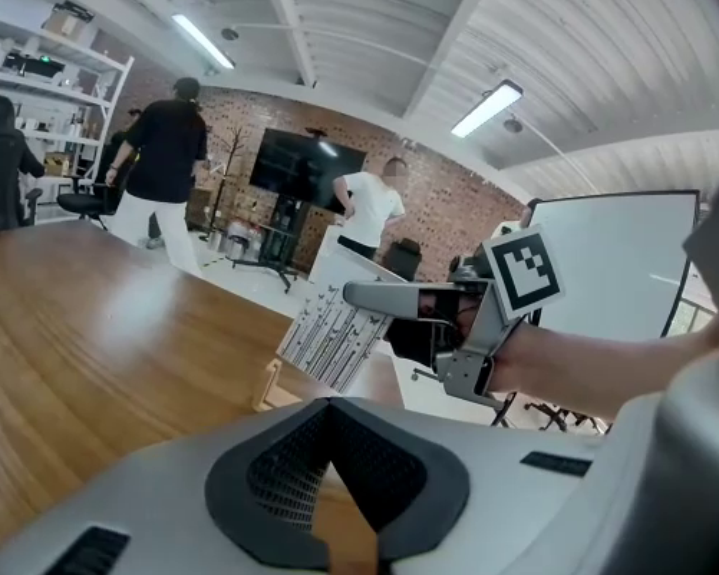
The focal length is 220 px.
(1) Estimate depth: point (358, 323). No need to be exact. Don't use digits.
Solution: Twenty-one centimetres
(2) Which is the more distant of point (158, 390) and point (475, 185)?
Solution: Point (475, 185)
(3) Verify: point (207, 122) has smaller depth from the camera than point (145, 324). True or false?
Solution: False
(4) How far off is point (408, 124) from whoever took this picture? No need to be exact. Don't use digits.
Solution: Two hundred sixty-three centimetres
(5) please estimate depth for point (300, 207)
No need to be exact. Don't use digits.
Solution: Two hundred thirty-six centimetres
